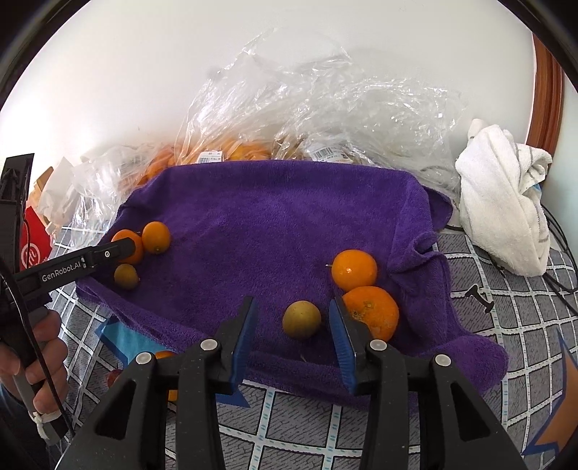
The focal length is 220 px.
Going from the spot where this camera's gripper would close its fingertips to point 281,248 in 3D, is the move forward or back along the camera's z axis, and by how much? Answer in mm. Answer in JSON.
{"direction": "forward", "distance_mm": 66}

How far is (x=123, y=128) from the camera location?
0.364 m

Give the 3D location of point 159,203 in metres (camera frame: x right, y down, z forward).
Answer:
(-0.181, -0.058, 0.259)

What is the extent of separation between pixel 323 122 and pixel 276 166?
104 millimetres

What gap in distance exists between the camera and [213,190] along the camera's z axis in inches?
10.60

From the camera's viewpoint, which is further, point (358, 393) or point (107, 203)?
point (107, 203)

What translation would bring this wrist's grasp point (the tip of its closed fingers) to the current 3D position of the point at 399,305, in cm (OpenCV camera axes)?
(7.5, 0.6, 1.4)

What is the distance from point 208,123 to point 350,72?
0.783ft

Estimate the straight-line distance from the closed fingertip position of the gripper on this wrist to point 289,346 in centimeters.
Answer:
3.0

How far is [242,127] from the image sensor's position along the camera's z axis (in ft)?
1.002

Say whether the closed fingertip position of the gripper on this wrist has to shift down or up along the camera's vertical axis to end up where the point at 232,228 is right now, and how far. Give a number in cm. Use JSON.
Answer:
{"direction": "up", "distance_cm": 5.5}

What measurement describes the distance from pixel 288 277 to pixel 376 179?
13.9 cm

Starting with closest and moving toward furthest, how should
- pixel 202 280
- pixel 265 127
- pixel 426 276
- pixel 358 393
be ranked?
pixel 358 393, pixel 426 276, pixel 202 280, pixel 265 127

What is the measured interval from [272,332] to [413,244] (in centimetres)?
11.3

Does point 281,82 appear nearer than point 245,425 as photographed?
No

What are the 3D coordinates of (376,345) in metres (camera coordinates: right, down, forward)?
(0.032, 0.038, 0.075)

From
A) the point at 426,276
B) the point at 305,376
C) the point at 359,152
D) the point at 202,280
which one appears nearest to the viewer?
the point at 305,376

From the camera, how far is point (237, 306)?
0.161 metres

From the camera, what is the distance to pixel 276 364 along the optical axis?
0.102 meters

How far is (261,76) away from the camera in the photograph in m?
0.255

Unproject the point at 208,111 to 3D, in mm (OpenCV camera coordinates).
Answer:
(-139, -222, 300)

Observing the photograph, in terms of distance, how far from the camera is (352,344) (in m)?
0.078

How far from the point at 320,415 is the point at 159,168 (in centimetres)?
41.4

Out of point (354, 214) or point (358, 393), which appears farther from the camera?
point (354, 214)

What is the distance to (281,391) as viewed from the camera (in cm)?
12.0

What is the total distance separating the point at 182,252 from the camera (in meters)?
0.206

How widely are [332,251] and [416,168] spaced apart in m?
0.188
